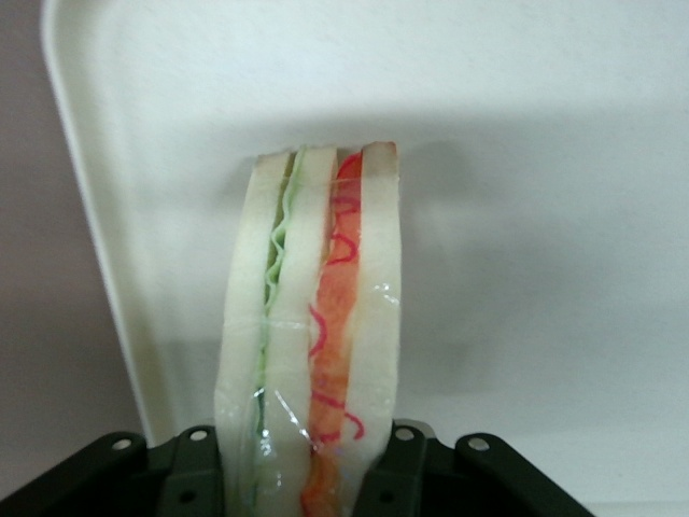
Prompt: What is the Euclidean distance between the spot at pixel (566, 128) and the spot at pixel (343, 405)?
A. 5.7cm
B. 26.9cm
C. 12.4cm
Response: C.

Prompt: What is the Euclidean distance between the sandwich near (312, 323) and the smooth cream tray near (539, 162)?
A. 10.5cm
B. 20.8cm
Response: A.

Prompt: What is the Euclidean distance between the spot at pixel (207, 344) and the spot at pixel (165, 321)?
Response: 2.0cm

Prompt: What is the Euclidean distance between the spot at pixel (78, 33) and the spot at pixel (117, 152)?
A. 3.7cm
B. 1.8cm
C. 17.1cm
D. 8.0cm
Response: A.

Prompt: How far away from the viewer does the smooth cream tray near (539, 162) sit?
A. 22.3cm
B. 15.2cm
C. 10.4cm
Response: B.

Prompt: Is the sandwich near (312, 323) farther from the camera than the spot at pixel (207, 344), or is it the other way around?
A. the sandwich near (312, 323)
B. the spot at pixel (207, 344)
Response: B.

